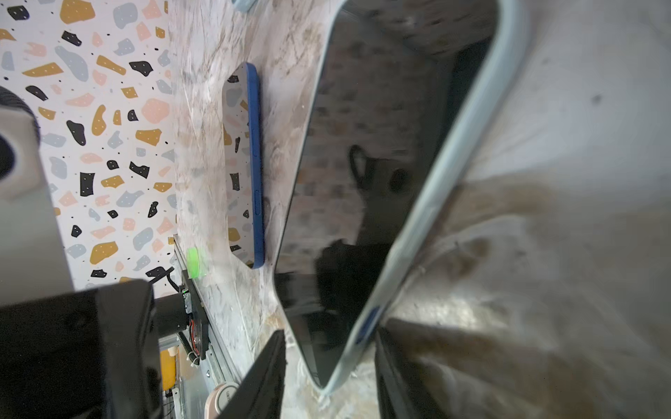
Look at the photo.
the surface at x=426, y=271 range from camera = 80 mm
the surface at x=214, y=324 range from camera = 336 mm
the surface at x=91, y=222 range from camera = 567 mm
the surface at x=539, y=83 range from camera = 55 mm
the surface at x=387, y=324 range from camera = 94 mm
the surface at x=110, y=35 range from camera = 533 mm
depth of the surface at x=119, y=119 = 566 mm
